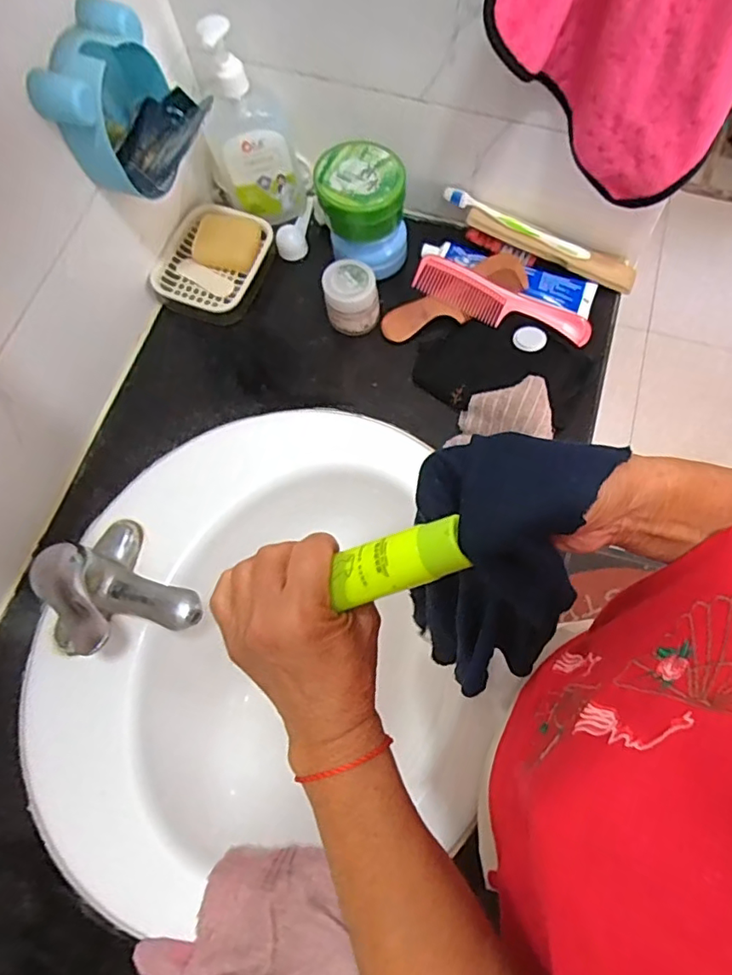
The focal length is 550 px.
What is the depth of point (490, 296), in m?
0.62
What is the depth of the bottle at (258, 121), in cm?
59.3
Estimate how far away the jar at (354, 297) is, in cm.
61.2
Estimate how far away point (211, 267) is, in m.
0.62
